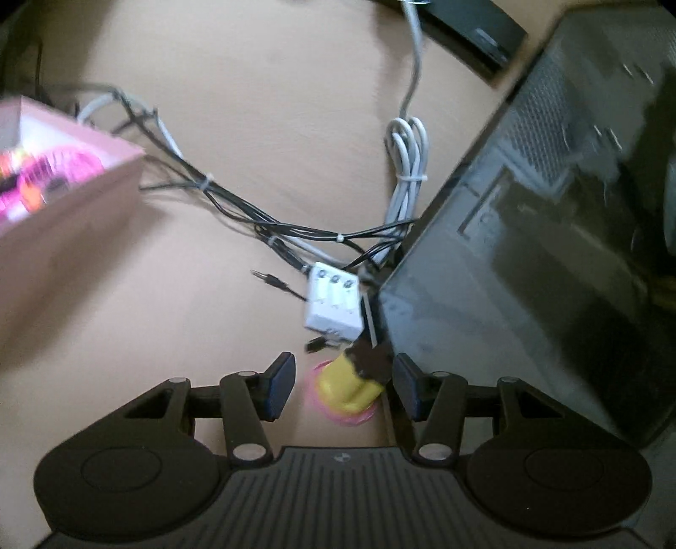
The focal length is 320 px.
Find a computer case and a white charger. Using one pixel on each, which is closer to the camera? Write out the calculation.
Computer case: pixel (528, 254), depth ≈ 22.5 cm
White charger: pixel (333, 306), depth ≈ 27.3 cm
Compare the depths: 22.5 < 27.3
Closer: computer case
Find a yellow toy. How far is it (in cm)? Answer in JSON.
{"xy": [349, 386], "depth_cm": 19.6}
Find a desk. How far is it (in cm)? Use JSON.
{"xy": [191, 316], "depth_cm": 20.2}
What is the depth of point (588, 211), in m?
0.17
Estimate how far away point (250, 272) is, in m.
0.28
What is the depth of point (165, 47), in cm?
23.6
